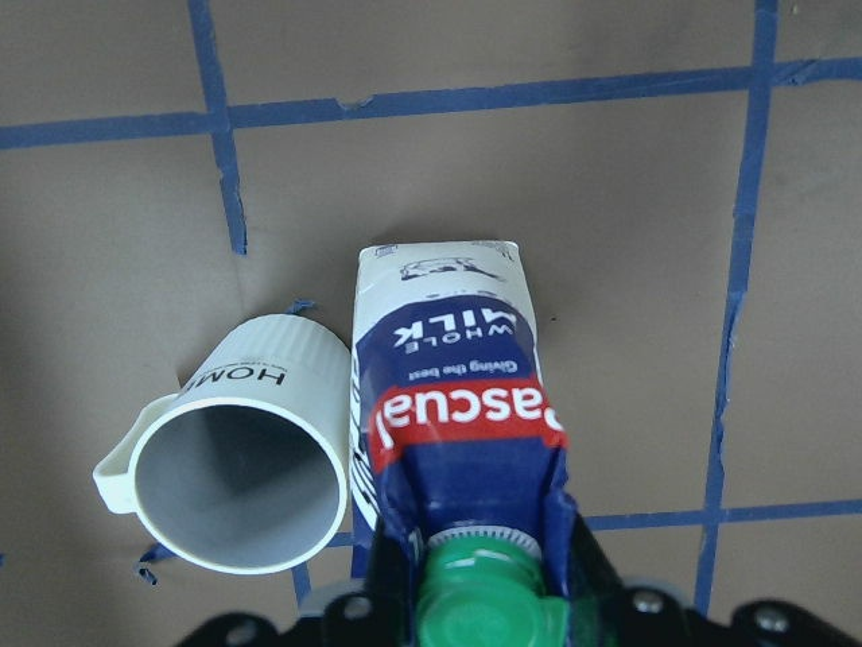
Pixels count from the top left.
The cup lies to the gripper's left.
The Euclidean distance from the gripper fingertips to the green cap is 28 mm.
